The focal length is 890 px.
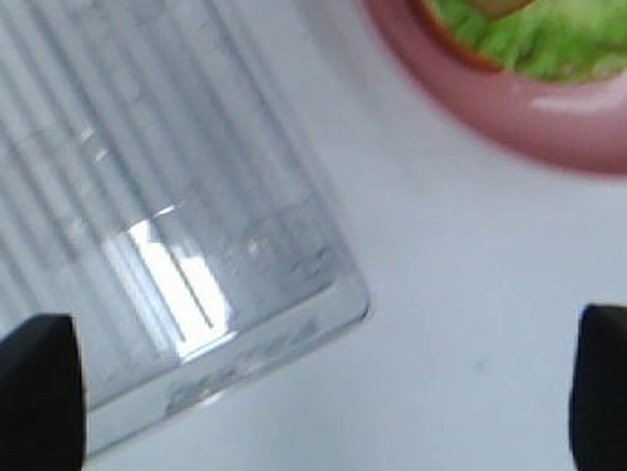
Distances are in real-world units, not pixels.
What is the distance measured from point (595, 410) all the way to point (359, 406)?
0.828 feet

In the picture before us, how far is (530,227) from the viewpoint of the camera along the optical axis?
360mm

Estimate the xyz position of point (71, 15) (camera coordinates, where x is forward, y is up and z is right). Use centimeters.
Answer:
(33.6, 8.4, -9.2)

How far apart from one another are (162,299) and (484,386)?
0.13m

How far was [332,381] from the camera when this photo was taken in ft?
1.18

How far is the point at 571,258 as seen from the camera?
1.188 feet

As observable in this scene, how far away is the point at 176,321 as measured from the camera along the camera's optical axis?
13.91 inches

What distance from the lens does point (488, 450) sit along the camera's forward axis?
0.37 m

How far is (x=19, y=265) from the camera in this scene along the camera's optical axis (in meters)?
0.35

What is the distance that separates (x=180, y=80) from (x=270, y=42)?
38 mm

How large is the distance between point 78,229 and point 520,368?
7.19 inches

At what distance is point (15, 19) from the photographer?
1.098 ft

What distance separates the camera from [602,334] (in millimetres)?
110

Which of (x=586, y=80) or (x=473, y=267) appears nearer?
(x=586, y=80)

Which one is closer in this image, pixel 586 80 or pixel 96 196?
pixel 586 80

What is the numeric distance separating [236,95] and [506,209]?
117 millimetres

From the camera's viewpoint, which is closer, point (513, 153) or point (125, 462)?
point (513, 153)

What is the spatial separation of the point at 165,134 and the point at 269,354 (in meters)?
0.10

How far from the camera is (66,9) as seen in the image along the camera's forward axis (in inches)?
13.21

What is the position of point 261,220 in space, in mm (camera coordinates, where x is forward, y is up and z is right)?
(351, 6, -20)

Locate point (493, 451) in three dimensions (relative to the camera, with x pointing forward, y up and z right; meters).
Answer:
(0.368, -0.085, 0.072)
